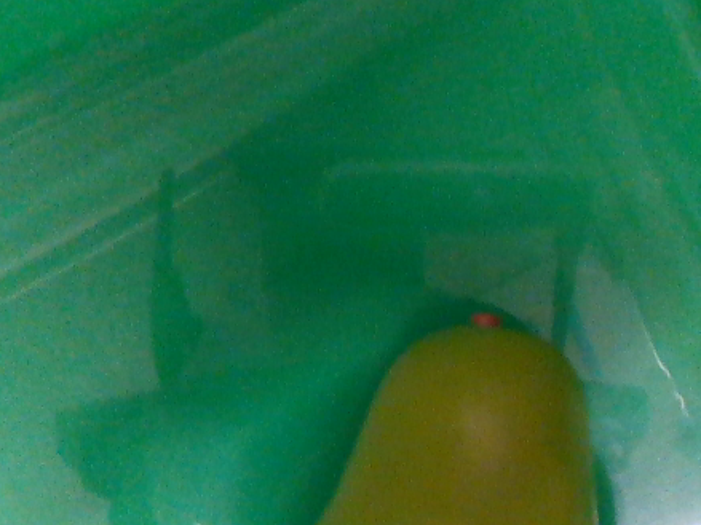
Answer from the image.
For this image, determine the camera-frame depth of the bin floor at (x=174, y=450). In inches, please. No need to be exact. Approximately 6 inches.
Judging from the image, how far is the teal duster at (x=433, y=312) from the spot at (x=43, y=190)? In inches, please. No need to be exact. No teal duster in view, so I can't say.
